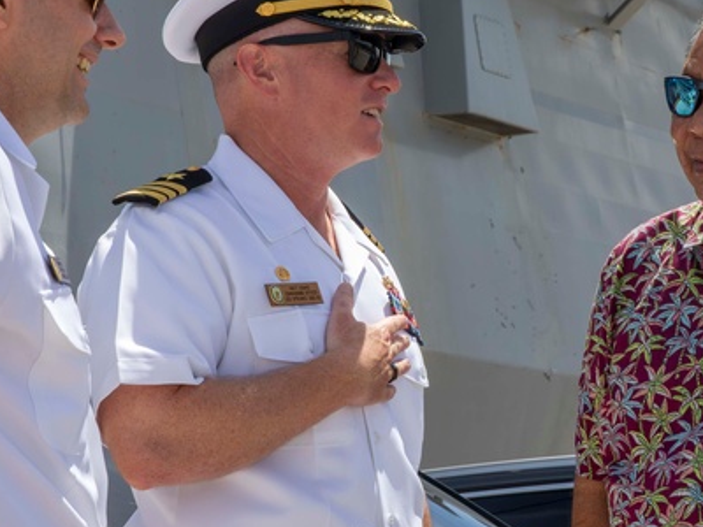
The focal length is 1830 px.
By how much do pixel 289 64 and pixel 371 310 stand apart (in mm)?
422

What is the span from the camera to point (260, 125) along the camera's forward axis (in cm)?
304

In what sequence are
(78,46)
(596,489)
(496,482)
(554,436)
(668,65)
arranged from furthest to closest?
(668,65) → (554,436) → (496,482) → (596,489) → (78,46)

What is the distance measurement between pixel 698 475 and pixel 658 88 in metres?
16.0

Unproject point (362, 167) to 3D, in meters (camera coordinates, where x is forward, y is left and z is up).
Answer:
(14.99, -0.10, 0.77)

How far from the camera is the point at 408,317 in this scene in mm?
3092

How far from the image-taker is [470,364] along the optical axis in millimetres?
15194

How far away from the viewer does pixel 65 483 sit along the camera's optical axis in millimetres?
2400

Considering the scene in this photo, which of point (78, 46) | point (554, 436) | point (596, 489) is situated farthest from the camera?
point (554, 436)

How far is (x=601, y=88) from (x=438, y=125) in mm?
2745

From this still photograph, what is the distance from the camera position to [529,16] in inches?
673

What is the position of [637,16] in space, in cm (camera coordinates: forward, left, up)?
(1873, -292, 253)

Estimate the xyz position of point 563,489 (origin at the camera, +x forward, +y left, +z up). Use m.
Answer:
(5.41, -0.63, -0.67)

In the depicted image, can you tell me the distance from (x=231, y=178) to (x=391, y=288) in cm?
37

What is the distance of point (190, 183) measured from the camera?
117 inches

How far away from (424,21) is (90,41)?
526 inches

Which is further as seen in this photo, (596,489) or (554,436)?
(554,436)

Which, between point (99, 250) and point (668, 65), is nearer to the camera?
point (99, 250)

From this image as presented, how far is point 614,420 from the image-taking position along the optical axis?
305cm

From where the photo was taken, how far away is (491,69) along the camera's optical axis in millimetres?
15801

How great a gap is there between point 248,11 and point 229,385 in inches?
27.6

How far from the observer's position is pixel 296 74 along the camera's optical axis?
3035 mm

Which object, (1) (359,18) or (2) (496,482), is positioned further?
(2) (496,482)
